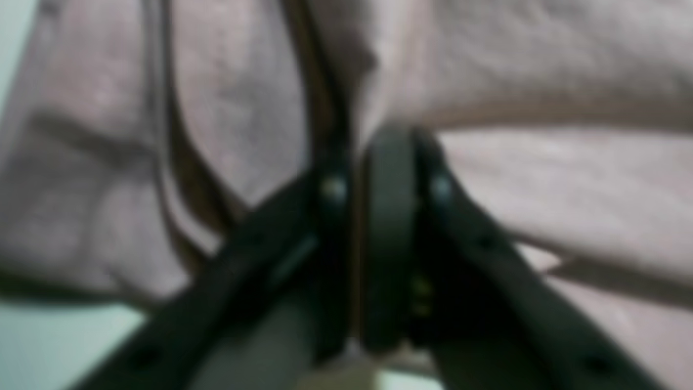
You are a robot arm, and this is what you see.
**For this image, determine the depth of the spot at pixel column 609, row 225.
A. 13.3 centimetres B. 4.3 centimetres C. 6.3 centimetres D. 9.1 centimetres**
A

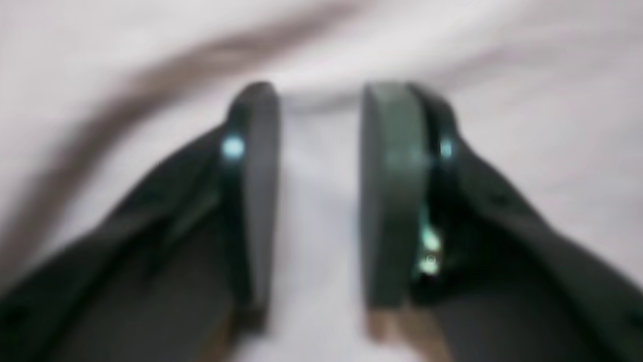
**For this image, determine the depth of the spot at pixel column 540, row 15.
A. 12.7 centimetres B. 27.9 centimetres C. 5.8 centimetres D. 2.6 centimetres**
A

